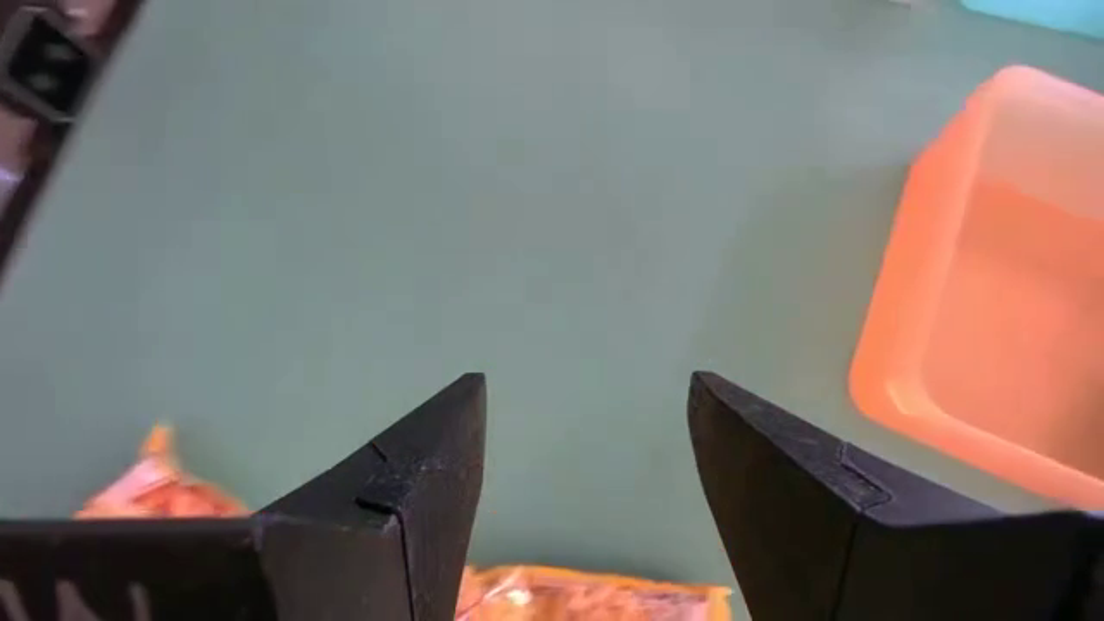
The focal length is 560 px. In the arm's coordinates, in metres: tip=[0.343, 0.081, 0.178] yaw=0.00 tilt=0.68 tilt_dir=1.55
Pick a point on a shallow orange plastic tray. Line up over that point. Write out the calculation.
Shallow orange plastic tray: at (978, 356)
Where the gripper would land: (565, 461)
Error right in the picture ≈ 0.228 m
Error up in the picture ≈ 0.056 m
Picture right, in the arm's axes = (cos(yaw), sin(yaw)) = (cos(0.00), sin(0.00)) = (1.000, 0.000)
Picture up, in the arm's axes = (-sin(yaw), cos(yaw)) = (0.000, 1.000)
Move = error right · picture right + error up · picture up = 0.228 · (1.000, 0.000) + 0.056 · (0.000, 1.000) = (0.228, 0.056) m
Goal = tip + move = (0.343, 0.081) + (0.228, 0.056) = (0.571, 0.137) m
Distance to move = √(0.228² + 0.056²) = 0.235 m
Lined up already (within 0.02 m)? 0.235 ≥ 0.02, so no
